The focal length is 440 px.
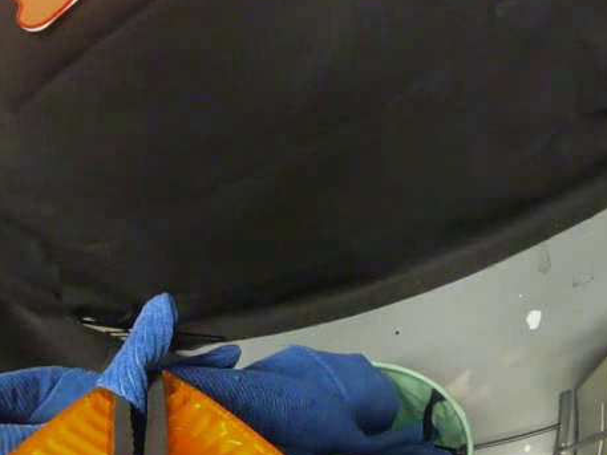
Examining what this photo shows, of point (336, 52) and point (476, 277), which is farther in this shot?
point (476, 277)

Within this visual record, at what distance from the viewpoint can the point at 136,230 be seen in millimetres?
835

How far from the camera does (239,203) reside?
2.741 ft

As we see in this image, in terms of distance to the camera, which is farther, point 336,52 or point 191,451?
point 336,52

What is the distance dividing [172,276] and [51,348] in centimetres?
37.8

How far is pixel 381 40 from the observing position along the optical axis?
24.68 inches

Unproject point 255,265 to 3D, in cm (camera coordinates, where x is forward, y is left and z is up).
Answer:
(99.9, 11.0, -10.2)

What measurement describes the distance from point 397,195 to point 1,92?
2.580 ft

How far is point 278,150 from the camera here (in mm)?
754

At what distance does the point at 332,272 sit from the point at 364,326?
0.29m

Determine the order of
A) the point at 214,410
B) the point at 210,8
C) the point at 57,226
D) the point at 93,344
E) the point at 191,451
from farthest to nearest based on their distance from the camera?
the point at 93,344, the point at 57,226, the point at 210,8, the point at 214,410, the point at 191,451

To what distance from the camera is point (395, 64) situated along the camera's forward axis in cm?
66.2

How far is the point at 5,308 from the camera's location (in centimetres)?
81.6

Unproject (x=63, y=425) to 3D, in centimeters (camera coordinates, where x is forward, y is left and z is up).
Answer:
(9.4, 6.0, -6.5)

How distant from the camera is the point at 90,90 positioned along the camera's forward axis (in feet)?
1.93

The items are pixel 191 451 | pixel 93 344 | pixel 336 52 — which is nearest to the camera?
pixel 191 451

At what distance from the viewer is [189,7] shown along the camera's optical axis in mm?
530

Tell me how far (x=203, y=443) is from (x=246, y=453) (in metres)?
0.01

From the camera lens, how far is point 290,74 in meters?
0.65

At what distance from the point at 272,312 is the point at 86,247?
61.1 cm

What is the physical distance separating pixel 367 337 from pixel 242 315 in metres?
0.38

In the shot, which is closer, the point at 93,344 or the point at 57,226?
the point at 57,226

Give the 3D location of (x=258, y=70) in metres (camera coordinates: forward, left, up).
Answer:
(0.631, 0.057, 0.275)
